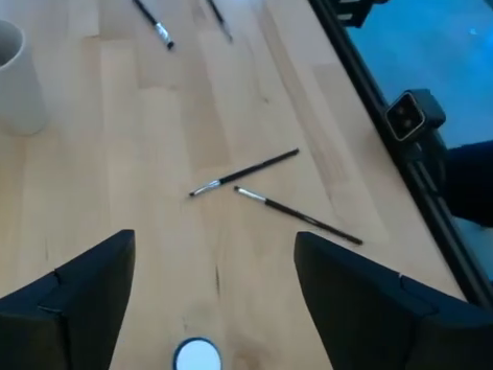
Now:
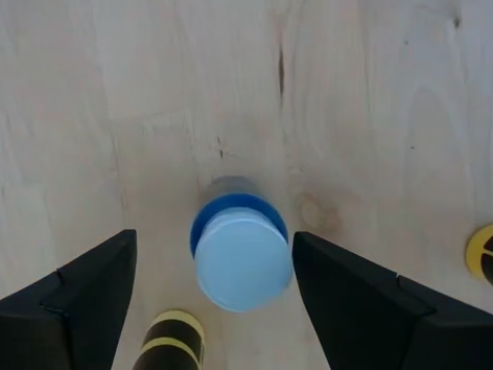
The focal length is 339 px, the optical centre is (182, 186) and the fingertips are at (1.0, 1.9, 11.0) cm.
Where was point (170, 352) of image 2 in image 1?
out of view
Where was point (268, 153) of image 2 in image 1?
[214, 326]
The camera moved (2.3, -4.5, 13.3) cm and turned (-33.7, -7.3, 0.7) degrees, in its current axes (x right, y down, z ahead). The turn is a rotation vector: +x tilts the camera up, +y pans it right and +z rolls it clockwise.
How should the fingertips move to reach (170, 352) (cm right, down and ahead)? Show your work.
In image 1: out of view, so can't triangulate
Depth by eye ≈ 15.9 cm
Right of the camera = (x − centre x) × depth ÷ focal length = (170 − 182) × 15.9 ÷ 339 = -0.6 cm
Down from the camera = (y − centre y) × depth ÷ focal length = (352 − 186) × 15.9 ÷ 339 = 7.8 cm
Offset = (right, down, depth) − fingertips = (-0.6, 7.8, 15.9) − (1.0, 1.9, 11.0) = (-1.6, 5.9, 4.9) cm
If I closed now, would that point be between the fingertips? no
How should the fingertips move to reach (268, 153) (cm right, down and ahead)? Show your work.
In image 1: (214, 326)
Lens distortion: small
Without the rotation = (214, 326) rotated by (33.7, 7.3, -0.7) degrees = (257, 118)
Parallax in y = 118 − 153 = -35 px
Pixels from centre = 118 − 186 = -68 px
Depth = (focal length × move down − pixels from centre × move ahead) ÷ parallax = (339 × (-4.5) − (-68) × 13.3) ÷ (-35) = (-1525.5 − (-904.4)) ÷ (-35) = -621.1 ÷ (-35) = 17.7 cm
Right of the camera = (x − centre x) × depth ÷ focal length = (268 − 182) × 17.7 ÷ 339 = 4.5 cm
Down from the camera = (y − centre y) × depth ÷ focal length = (153 − 186) × 17.7 ÷ 339 = -1.7 cm
Offset = (right, down, depth) − fingertips = (4.5, -1.7, 17.7) − (1.0, 1.9, 11.0) = (3.5, -3.6, 6.7) cm
If I closed now, would that point be between the fingertips? no
